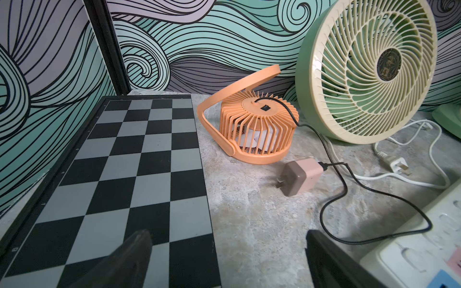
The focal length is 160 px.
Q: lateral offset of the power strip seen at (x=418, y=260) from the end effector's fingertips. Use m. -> Maybe 0.17 metres right.
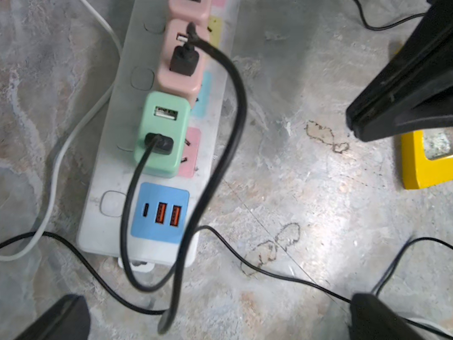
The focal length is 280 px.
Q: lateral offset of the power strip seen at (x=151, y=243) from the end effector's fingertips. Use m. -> Maybe 0.04 metres left.
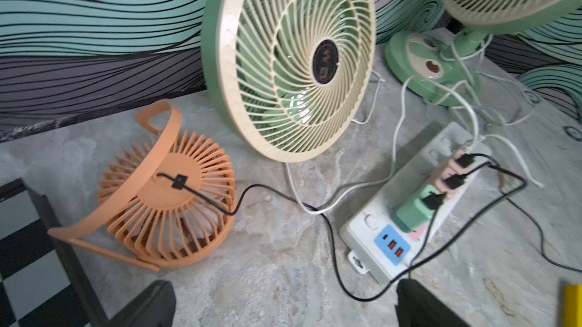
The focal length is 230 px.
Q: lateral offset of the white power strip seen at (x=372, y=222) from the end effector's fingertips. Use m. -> Maybe 0.10 metres right.
